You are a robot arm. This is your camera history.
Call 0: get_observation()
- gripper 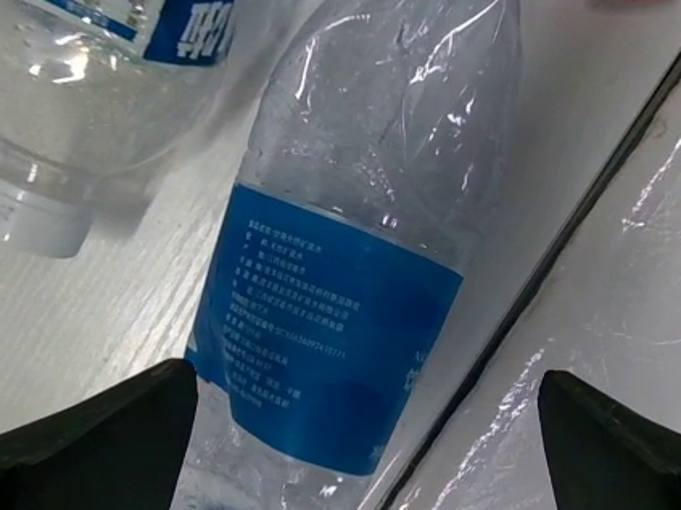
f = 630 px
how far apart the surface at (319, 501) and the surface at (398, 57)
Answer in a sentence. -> The distance separating the surface at (319, 501) and the surface at (398, 57) is roughly 125 mm.
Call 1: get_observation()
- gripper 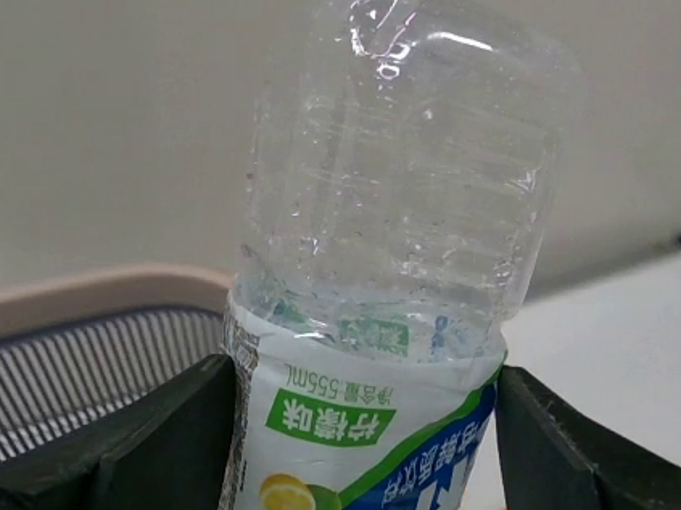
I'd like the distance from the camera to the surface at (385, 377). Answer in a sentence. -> From the lens, the surface at (385, 377) is about 125 mm away.
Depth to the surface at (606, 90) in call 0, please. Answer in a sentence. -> The distance between the lens and the surface at (606, 90) in call 0 is 215 mm.
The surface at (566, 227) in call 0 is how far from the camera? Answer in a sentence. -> The z-distance from the camera to the surface at (566, 227) in call 0 is 218 mm.
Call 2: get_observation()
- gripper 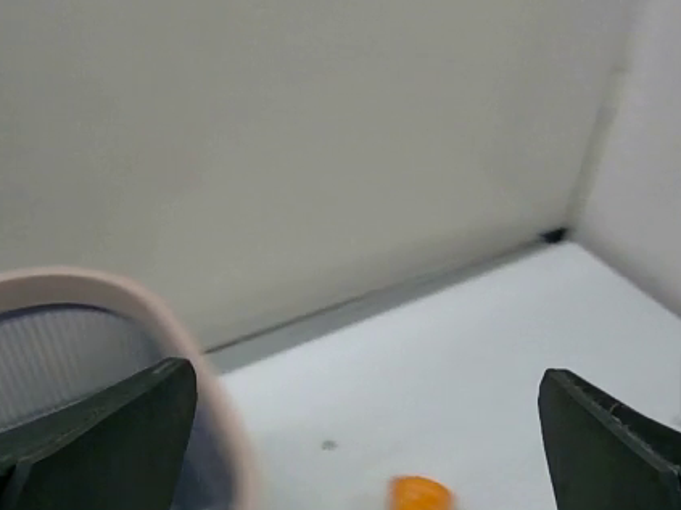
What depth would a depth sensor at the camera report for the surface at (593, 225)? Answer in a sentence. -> From the viewpoint of this photo, the surface at (593, 225) is 961 mm away.
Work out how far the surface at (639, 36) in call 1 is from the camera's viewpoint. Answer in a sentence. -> The scene depth at the surface at (639, 36) in call 1 is 614 mm.
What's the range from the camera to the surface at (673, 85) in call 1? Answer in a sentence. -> The z-distance from the camera to the surface at (673, 85) in call 1 is 674 mm.
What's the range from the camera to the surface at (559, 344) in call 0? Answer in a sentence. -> The distance between the camera and the surface at (559, 344) in call 0 comes out to 218 mm.
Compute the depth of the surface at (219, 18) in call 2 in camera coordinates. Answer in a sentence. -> The estimated depth of the surface at (219, 18) in call 2 from the camera is 553 mm.
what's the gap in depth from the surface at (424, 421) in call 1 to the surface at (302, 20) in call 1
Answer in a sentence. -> The surface at (302, 20) in call 1 is farther from the camera than the surface at (424, 421) in call 1 by 358 mm.
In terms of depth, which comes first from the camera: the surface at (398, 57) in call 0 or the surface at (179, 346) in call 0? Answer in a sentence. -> Comparing the surface at (398, 57) in call 0 and the surface at (179, 346) in call 0, the smaller distance from the camera belongs to the surface at (398, 57) in call 0.
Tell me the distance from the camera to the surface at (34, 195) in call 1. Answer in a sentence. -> The surface at (34, 195) in call 1 appears at a camera distance of 505 mm.
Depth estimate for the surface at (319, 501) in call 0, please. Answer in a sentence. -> The distance between the camera and the surface at (319, 501) in call 0 comes out to 174 mm.
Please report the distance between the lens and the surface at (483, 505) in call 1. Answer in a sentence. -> The scene depth at the surface at (483, 505) in call 1 is 557 mm.
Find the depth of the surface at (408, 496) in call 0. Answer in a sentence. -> The camera sees the surface at (408, 496) in call 0 at a depth of 223 mm.
